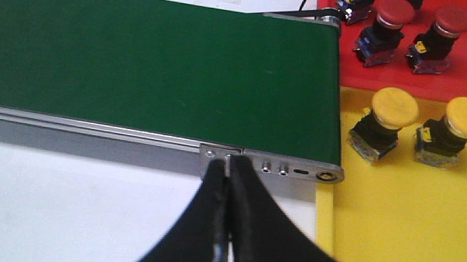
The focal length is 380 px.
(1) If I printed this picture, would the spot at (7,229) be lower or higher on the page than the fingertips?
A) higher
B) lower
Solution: B
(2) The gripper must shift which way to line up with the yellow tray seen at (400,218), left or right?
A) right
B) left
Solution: A
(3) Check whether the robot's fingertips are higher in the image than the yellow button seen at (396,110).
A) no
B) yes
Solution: A
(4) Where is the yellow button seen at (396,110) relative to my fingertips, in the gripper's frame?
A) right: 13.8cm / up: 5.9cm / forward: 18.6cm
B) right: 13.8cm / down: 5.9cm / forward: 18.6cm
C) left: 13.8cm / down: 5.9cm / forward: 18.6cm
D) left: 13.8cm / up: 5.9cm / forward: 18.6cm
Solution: B
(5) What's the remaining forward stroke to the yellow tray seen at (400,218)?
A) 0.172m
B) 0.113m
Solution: A
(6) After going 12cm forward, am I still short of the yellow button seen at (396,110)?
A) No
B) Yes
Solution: B
